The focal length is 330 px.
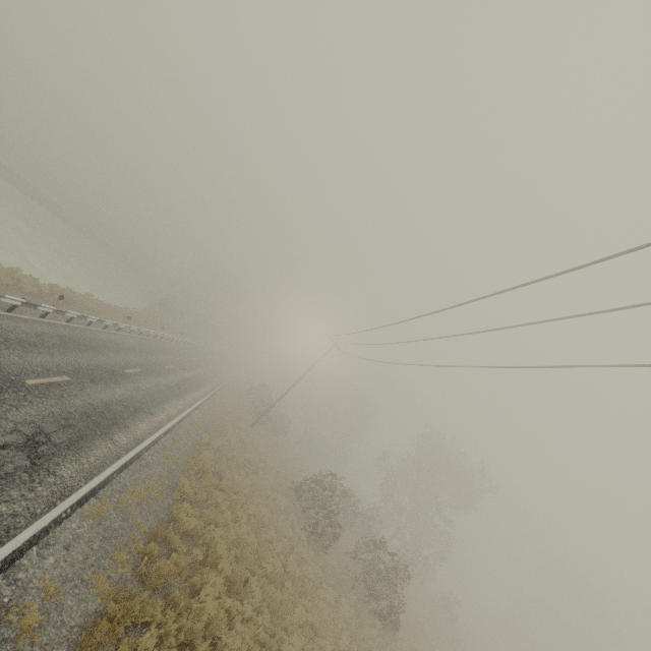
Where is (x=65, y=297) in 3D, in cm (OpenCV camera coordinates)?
(-1556, -167, 1948)

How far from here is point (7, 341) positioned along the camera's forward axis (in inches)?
427

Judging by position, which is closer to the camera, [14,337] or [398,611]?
[14,337]

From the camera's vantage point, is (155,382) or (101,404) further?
(155,382)

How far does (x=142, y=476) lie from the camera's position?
36.5 ft

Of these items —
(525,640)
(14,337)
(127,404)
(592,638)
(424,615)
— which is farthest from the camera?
(525,640)

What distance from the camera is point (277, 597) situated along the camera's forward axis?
36.5 ft

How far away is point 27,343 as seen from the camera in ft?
38.5

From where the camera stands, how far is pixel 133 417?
13.6 metres

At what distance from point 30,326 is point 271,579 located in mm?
13789

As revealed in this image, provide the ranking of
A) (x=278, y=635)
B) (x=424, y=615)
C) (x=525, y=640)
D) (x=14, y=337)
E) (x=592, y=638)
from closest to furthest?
(x=278, y=635) < (x=14, y=337) < (x=424, y=615) < (x=592, y=638) < (x=525, y=640)

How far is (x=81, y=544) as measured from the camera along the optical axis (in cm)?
719

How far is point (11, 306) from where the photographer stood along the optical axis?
12.8m

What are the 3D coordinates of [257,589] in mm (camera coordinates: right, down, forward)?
(-2154, 8407, 10367)

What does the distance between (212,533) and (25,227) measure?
34.7 m

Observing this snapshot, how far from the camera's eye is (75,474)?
8.46 meters

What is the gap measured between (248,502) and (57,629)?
10.6 meters

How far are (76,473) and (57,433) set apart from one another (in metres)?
1.40

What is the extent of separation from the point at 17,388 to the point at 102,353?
25.4 feet

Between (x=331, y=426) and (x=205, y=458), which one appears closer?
(x=205, y=458)

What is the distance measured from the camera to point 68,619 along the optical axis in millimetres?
5777
